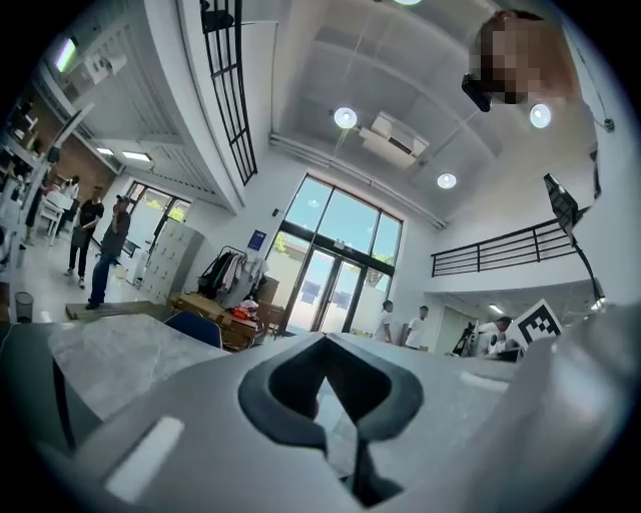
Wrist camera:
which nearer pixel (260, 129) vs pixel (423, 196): pixel (260, 129)
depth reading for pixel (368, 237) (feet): 13.5
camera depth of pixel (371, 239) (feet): 13.5
